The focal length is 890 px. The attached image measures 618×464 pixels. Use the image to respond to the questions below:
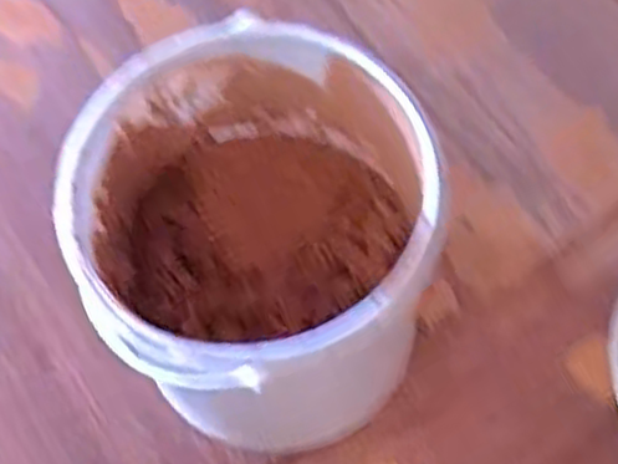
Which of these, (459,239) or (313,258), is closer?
(313,258)

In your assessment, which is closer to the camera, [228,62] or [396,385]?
[228,62]

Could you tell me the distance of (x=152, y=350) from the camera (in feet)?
1.28

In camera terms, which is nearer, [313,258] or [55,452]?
[313,258]

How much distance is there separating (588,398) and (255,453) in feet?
0.69

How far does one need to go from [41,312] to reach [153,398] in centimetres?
10.1

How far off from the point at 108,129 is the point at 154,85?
33 millimetres

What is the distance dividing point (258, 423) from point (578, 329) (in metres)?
0.21

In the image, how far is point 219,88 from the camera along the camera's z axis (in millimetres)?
497

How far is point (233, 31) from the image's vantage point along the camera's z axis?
17.92 inches

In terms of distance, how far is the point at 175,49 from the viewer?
1.477 feet

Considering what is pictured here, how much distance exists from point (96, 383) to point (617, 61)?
0.47 m

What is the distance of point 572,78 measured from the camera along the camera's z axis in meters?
0.71

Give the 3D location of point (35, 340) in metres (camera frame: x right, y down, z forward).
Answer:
(-0.182, 0.072, 0.605)

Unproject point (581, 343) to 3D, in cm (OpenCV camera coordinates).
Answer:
(17.3, 7.1, 55.8)

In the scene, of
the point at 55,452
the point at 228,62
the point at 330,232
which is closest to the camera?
the point at 228,62

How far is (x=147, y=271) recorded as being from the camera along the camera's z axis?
0.50 metres

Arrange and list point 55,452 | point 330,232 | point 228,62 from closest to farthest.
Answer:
point 228,62
point 330,232
point 55,452

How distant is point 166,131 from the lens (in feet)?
1.66

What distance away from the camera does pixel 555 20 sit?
0.73 metres

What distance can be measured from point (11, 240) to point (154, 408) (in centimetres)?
16.5

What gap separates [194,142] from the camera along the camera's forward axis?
0.52m

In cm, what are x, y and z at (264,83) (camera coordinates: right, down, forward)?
(-2.6, -8.8, 52.5)
